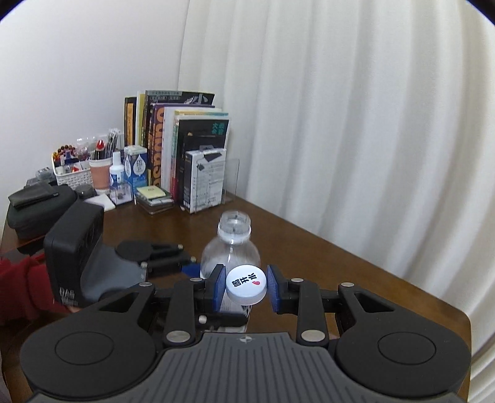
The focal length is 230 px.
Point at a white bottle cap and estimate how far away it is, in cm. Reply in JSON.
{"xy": [245, 284], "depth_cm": 12.7}
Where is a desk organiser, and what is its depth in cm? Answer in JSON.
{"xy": [74, 167], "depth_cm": 54.7}
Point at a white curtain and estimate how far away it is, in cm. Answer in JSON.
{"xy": [340, 123], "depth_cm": 48.0}
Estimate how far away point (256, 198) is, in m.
0.679
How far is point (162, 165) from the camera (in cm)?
59.0
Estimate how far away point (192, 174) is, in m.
0.513
